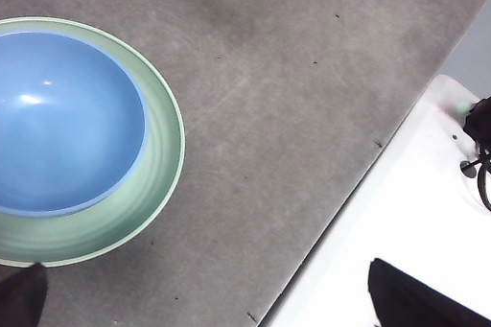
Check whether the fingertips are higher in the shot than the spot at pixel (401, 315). Yes.
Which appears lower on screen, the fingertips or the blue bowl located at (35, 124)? In the 2D image, the fingertips appear lower than the blue bowl located at (35, 124).
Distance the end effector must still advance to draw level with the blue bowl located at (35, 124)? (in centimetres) 21.7 cm ahead.
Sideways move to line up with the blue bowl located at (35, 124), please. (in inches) Approximately 5.3 in to the left.
